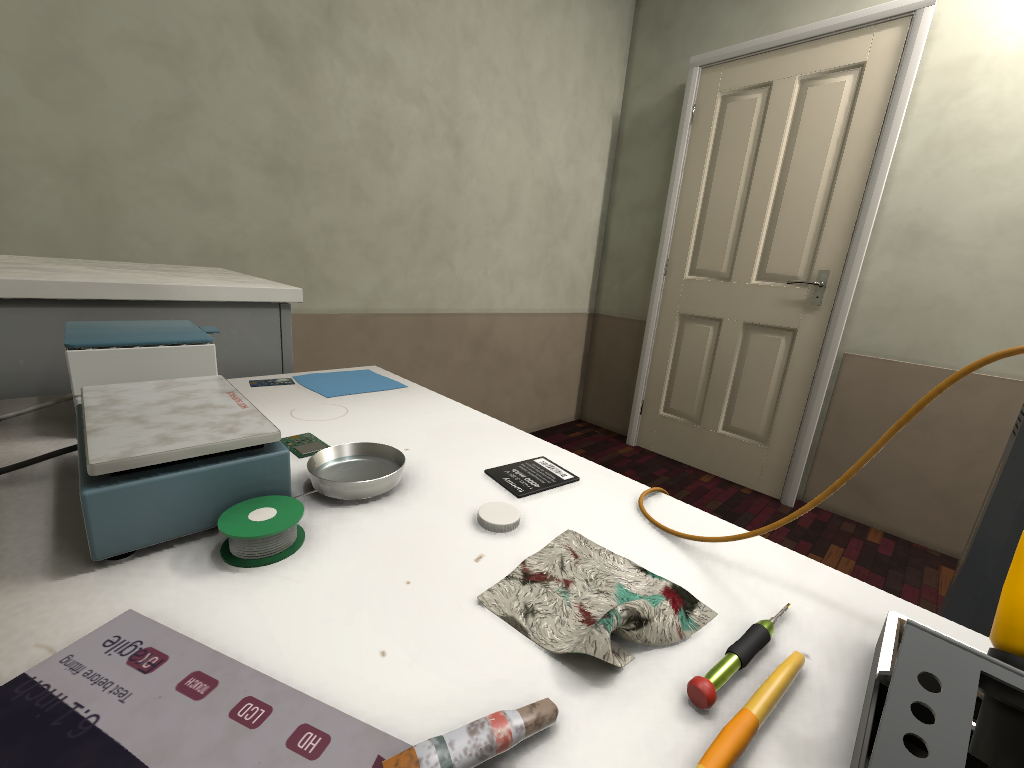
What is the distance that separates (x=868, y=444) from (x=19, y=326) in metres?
2.60

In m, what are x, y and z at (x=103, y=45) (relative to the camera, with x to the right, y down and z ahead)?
(-1.037, -0.859, 1.099)

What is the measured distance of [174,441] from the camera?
30.5 centimetres

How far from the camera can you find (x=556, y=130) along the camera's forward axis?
2237 mm

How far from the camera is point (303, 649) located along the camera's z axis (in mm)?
236

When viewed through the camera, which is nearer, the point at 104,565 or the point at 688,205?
the point at 104,565

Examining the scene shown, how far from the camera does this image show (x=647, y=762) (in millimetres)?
196

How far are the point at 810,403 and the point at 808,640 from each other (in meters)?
2.03

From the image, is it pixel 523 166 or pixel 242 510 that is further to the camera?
pixel 523 166

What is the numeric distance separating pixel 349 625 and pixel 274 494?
5.53 inches

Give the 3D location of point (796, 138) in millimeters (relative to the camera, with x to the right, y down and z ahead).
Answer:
(1235, -1066, 1880)

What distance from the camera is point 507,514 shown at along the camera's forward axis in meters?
0.37

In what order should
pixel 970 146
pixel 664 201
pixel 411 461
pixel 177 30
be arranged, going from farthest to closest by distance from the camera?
pixel 664 201, pixel 970 146, pixel 177 30, pixel 411 461

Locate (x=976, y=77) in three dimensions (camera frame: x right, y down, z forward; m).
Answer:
(1.678, -1.107, 1.564)

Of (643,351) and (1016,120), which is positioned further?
(643,351)

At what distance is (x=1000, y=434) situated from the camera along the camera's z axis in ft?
5.31

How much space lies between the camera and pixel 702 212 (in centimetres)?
219.8

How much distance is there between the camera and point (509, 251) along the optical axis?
7.263ft

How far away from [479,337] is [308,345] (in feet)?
2.75

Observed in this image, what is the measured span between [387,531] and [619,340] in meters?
2.54

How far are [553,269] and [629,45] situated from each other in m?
1.34

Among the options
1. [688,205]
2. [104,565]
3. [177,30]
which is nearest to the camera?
[104,565]

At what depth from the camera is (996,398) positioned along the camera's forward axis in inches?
63.55
